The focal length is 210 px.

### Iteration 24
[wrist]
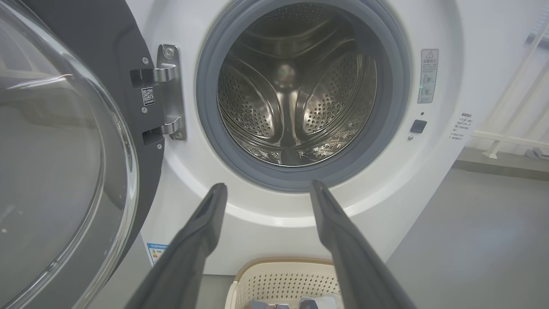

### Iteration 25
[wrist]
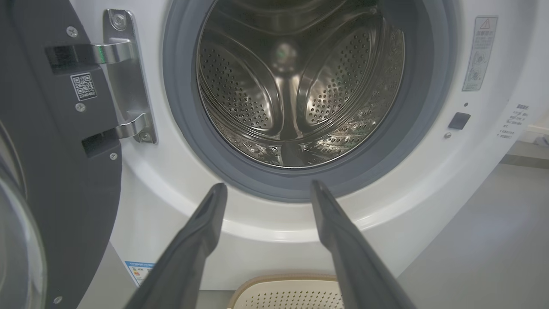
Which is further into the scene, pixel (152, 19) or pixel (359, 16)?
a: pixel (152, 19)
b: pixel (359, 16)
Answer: b
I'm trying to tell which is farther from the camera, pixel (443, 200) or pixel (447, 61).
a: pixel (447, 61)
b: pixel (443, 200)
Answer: b
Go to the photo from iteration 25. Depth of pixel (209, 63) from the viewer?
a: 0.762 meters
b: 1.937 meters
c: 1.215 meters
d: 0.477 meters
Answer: d
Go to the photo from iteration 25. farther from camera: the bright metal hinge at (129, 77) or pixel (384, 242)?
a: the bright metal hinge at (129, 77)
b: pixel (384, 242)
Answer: b
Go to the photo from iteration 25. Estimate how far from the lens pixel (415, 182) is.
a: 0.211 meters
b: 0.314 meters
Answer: b
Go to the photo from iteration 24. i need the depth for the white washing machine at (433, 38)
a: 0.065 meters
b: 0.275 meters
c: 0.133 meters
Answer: b
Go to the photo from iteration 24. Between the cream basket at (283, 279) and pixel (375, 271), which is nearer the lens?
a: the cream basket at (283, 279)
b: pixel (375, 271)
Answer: b
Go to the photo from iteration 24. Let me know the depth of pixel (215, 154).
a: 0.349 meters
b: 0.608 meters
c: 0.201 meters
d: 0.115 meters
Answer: a
